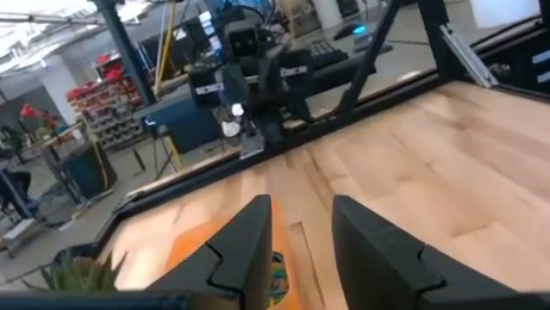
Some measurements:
(1) Now find how far the spot at pixel <408, 122> is from the spot at pixel <25, 119>.
A. 228 centimetres
B. 399 centimetres
C. 1226 centimetres
D. 699 centimetres
Solution: B. 399 centimetres
(2) Depth reading at the spot at pixel <25, 119>?
A. 354 centimetres
B. 1119 centimetres
C. 630 centimetres
Solution: A. 354 centimetres
(3) What's the range from the camera to the spot at pixel <408, 122>?
A. 11 centimetres
B. 28 centimetres
C. 17 centimetres
D. 45 centimetres
Solution: D. 45 centimetres
(4) Estimate the distance that separates the spot at pixel <183, 177> and the spot at pixel <545, 131>.
A. 99 centimetres
B. 214 centimetres
C. 21 centimetres
D. 46 centimetres
Solution: D. 46 centimetres
(5) Which is nearest the camera out of the spot at pixel <545, 131> and the spot at pixel <16, 205>?
A. the spot at pixel <545, 131>
B. the spot at pixel <16, 205>
Solution: A. the spot at pixel <545, 131>
(6) What is the distance between the camera and the spot at pixel <20, 248>?
A. 136 centimetres
B. 1135 centimetres
C. 559 centimetres
D. 276 centimetres
Solution: D. 276 centimetres
